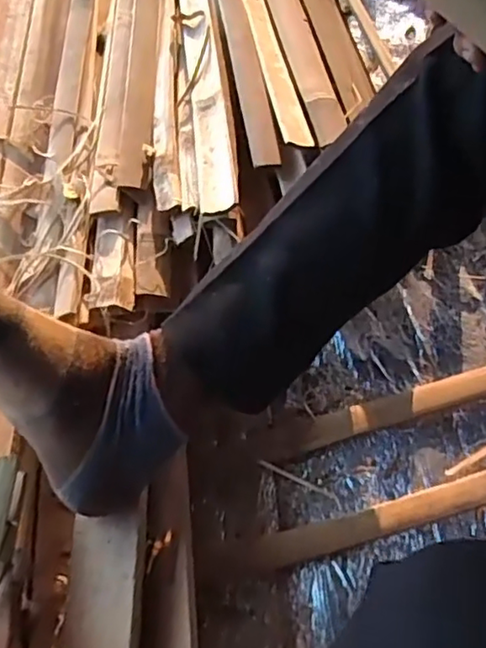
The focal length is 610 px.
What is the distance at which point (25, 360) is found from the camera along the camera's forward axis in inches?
16.42

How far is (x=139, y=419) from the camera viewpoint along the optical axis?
45.8 cm

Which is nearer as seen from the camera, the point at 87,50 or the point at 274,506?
the point at 274,506

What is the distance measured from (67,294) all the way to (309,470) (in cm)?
27.2

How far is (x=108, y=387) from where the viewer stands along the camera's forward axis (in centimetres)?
45.1

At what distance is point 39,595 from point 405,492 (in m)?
0.30

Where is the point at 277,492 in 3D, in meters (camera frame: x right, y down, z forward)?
(0.035, 0.147, 0.596)

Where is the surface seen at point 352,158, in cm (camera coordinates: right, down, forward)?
(8.1, -12.2, 42.6)

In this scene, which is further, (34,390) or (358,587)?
(358,587)

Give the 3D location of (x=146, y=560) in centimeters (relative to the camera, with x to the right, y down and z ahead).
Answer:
(-7.0, 17.3, 52.0)

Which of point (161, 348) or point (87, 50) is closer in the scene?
point (161, 348)

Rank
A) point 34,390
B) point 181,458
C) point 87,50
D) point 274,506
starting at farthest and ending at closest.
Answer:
1. point 87,50
2. point 274,506
3. point 181,458
4. point 34,390

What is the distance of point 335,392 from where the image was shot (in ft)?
2.02

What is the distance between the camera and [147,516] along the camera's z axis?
0.53m

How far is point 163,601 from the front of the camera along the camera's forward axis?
51.3 cm

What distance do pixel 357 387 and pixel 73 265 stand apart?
292 mm

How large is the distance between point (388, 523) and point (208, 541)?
0.16 meters

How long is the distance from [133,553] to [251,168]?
1.043 ft

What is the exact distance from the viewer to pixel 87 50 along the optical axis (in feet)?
2.16

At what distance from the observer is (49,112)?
0.62 metres

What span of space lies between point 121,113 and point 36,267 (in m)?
0.17

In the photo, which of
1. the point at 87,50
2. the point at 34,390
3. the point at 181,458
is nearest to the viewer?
the point at 34,390

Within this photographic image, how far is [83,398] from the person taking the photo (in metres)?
0.44
